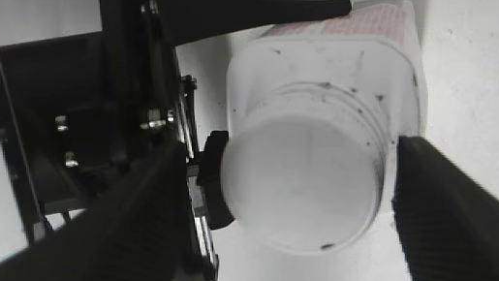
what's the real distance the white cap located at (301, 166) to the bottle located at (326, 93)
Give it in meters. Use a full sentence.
distance from the white cap located at (301, 166) to the bottle located at (326, 93) is roughly 0.021 m
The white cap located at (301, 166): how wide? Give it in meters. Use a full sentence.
The white cap located at (301, 166) is approximately 0.040 m in width.
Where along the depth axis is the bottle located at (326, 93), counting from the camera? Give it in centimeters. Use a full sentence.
Along the camera's viewing axis, the bottle located at (326, 93) is 12.5 cm out.
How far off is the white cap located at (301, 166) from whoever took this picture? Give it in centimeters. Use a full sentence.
The white cap located at (301, 166) appears at a camera distance of 11.5 cm.
